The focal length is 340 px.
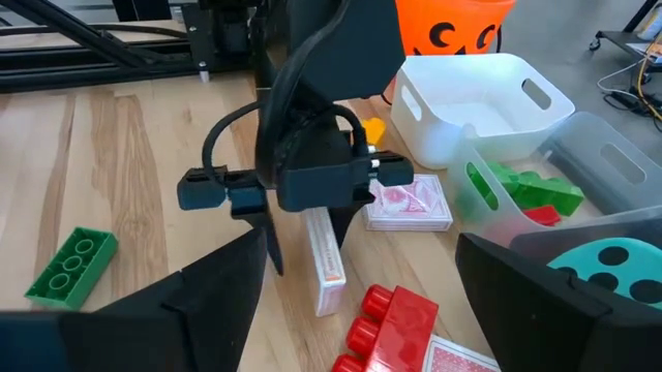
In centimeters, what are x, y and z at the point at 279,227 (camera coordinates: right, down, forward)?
(-5.3, 4.1, 34.4)

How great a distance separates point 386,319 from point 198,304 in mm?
228

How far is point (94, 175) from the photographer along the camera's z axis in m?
0.358

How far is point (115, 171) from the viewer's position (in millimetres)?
365

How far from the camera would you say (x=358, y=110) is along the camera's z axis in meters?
0.486

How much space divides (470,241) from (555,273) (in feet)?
0.083

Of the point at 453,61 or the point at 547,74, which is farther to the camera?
the point at 547,74

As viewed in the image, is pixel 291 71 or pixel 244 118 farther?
pixel 244 118

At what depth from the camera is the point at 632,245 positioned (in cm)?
22.3

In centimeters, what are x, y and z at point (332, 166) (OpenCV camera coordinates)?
(0.1, -1.2, 19.6)

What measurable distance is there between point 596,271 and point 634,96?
2878mm

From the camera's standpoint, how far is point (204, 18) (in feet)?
1.804

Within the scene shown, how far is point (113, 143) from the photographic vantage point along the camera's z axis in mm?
391

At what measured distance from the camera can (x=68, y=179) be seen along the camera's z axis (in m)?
0.350

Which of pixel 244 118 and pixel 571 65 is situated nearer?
pixel 244 118

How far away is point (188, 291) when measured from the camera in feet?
0.215

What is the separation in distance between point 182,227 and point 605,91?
2947mm

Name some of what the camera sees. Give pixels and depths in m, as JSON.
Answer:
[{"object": "upright card box", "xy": [323, 261], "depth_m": 0.255}]
